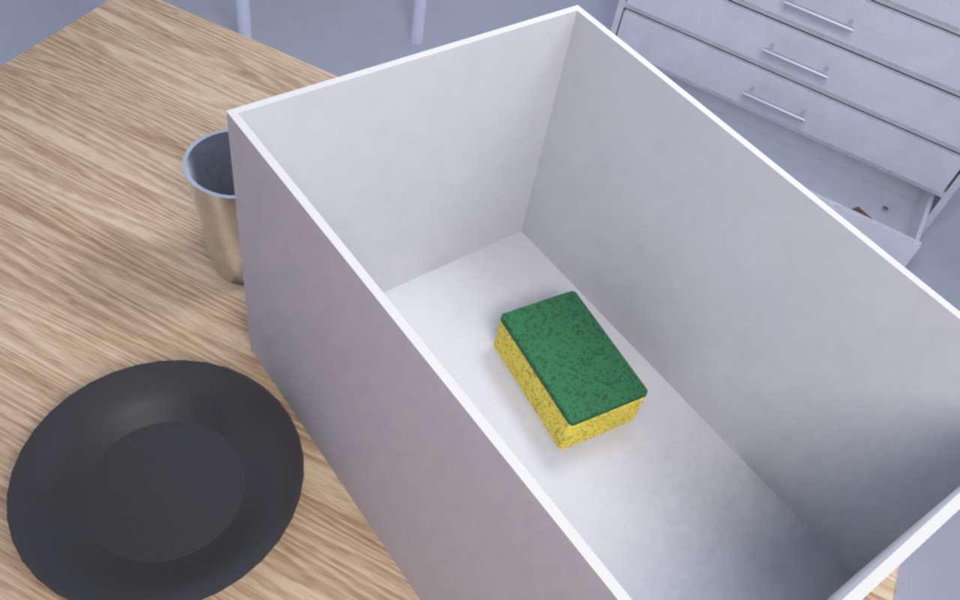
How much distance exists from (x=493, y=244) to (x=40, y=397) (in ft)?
1.198

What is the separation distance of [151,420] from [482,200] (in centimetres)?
29.3

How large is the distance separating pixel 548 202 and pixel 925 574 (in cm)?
97.1

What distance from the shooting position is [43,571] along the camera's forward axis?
1.630 feet

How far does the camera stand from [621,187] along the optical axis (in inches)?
24.69

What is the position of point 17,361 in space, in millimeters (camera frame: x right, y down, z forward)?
(-325, 43, 607)

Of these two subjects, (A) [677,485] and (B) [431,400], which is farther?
(A) [677,485]

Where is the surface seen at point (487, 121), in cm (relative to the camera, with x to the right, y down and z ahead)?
(0.6, -12.7, 61.8)

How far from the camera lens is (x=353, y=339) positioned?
1.483 feet

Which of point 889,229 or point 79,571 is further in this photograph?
point 889,229

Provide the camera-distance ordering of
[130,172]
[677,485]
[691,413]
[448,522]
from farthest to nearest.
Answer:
1. [130,172]
2. [691,413]
3. [677,485]
4. [448,522]

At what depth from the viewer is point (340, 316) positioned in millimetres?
455

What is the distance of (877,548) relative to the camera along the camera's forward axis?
22.12 inches

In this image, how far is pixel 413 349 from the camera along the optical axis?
1.288 ft

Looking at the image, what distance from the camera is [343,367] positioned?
1.588ft

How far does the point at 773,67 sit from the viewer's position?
1.712 meters

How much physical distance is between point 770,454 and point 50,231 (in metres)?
0.575
